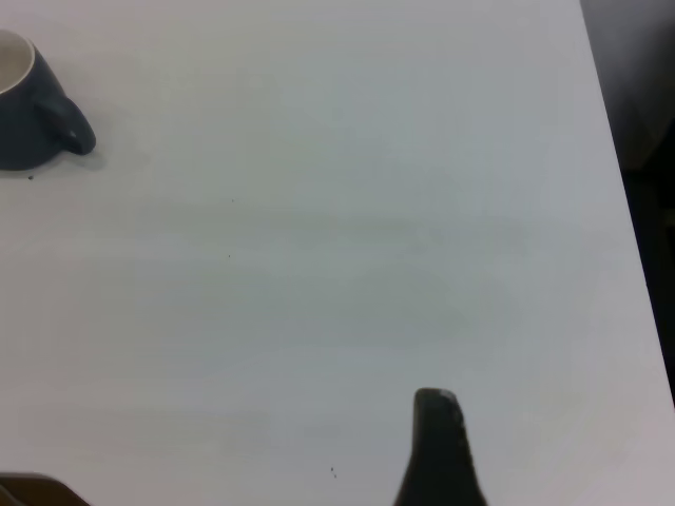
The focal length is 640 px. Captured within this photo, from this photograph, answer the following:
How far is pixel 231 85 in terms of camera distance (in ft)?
2.03

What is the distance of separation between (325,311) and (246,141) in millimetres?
184

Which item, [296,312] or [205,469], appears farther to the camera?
[296,312]

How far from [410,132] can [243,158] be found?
15.7cm

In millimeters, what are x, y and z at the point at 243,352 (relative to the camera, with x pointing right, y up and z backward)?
(-67, -72, -489)

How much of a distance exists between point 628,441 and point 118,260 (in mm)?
411

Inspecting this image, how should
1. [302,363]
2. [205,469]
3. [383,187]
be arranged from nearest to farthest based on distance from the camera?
[205,469]
[302,363]
[383,187]

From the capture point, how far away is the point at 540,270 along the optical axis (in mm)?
533

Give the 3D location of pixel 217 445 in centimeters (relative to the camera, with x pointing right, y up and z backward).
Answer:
(-8.0, -13.2, -45.5)

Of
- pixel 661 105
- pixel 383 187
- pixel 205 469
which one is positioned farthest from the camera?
pixel 661 105

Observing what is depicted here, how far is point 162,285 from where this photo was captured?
513 millimetres

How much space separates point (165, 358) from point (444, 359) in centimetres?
21.2

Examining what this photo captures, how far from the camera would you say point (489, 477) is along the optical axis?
17.76 inches

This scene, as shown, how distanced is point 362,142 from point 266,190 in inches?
4.00

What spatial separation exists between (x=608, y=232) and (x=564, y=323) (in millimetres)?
100

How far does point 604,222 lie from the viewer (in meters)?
0.56

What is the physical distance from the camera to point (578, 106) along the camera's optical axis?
0.62m

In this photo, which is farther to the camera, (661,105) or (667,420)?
(661,105)

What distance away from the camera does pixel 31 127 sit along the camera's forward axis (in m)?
0.52

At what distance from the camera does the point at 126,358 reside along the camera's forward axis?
0.48 meters

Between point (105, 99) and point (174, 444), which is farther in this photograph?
point (105, 99)

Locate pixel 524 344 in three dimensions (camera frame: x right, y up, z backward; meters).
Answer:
(0.150, -0.067, -0.500)

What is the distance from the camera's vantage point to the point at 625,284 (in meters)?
0.53
